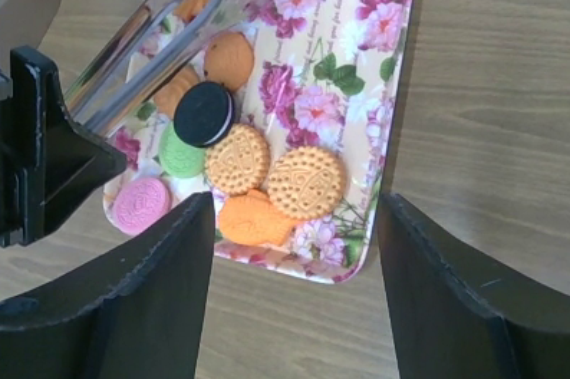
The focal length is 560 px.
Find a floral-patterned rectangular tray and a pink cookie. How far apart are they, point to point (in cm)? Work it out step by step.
Floral-patterned rectangular tray: pixel (328, 39), depth ≈ 36.9 cm
Pink cookie: pixel (142, 201), depth ≈ 40.6 cm
Gap in the image plane ≈ 17.2 cm
Depth gap = 40.6 - 36.9 = 3.7 cm
Straight-line distance = √(gap in the image plane² + depth gap²) = √(17.2² + 3.7²) = 17.6 cm
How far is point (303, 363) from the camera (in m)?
0.35
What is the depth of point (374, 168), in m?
0.34
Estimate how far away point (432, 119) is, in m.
0.33
